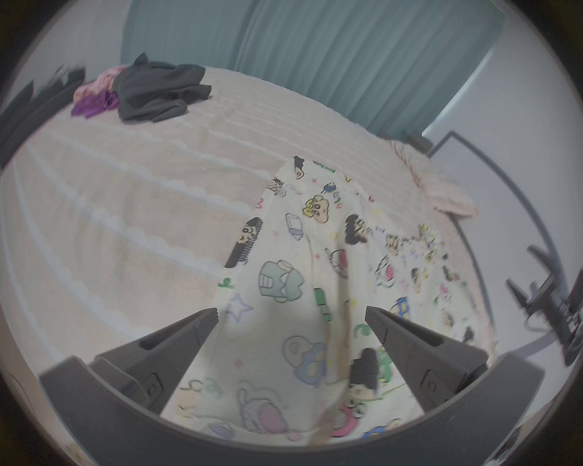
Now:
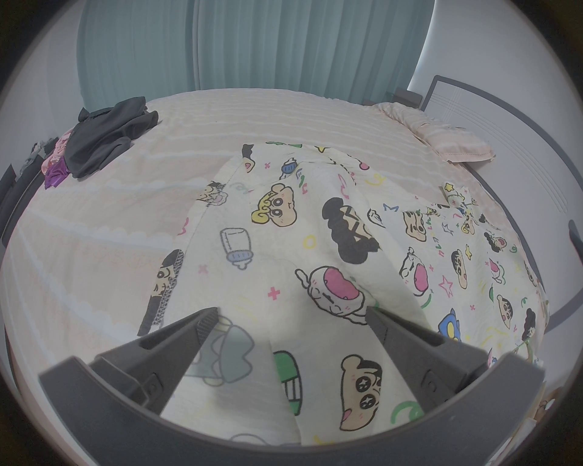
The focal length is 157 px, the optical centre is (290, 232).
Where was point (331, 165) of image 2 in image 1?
[356, 195]
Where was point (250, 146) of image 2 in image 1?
[302, 160]
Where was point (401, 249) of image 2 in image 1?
[381, 254]
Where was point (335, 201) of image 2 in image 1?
[354, 216]
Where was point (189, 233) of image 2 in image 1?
[265, 209]
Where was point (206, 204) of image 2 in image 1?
[274, 193]
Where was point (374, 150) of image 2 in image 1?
[378, 186]
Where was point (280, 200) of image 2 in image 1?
[318, 206]
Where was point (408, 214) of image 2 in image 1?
[389, 236]
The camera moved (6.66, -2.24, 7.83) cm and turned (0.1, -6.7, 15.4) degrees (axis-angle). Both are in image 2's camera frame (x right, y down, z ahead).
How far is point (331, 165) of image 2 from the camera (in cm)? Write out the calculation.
Match in image 1: (356, 195)
Lens distortion: small
Without the rotation = (356, 195) rotated by (-0.1, 6.7, -15.4) degrees = (365, 174)
Shift in x = 365 - 331 = 34 px
Pixels from centre = 365 - 290 = 75 px
Depth = (focal length · move right - pixels from centre · move ahead) / shift = (157 · 6.66 - 75 · 7.83) / 34 = (1045.62 - 587.25) / 34 = 458.37 / 34 = 13.5 cm
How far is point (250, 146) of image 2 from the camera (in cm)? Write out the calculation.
Match in image 1: (302, 160)
Lens distortion: too large to triangulate
Estimated depth ≈ 18.0 cm
